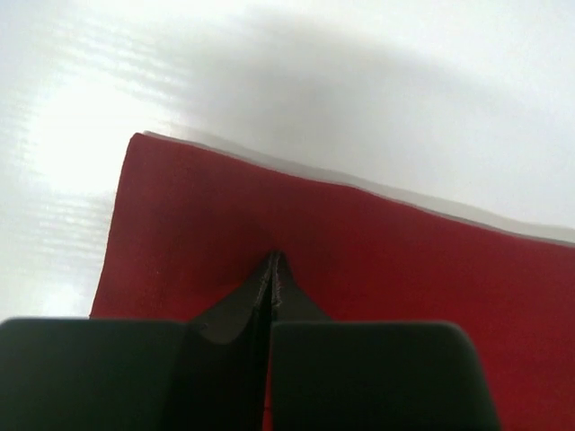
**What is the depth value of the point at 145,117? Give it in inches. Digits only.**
5.1

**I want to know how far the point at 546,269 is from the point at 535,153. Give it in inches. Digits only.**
2.2

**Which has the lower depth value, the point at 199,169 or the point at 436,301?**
point at 199,169

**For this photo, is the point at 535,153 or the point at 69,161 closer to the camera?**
point at 69,161

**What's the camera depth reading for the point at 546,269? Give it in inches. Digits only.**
6.8

